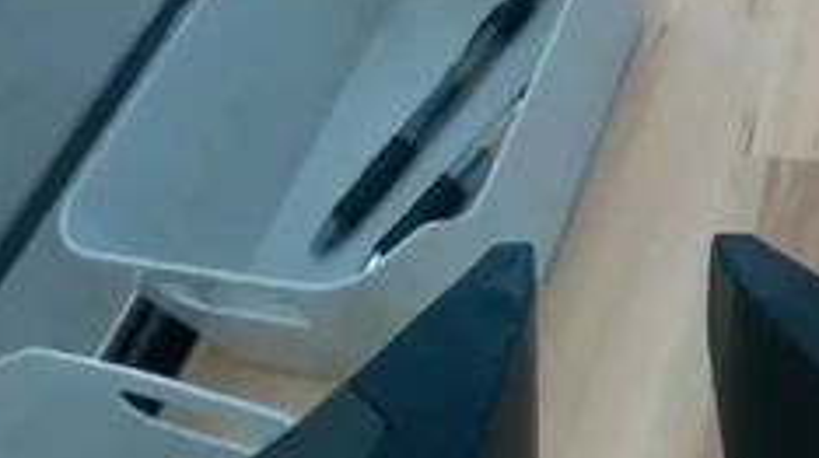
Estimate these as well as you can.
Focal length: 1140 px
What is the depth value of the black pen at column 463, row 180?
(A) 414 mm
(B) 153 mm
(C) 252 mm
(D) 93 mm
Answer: (A)
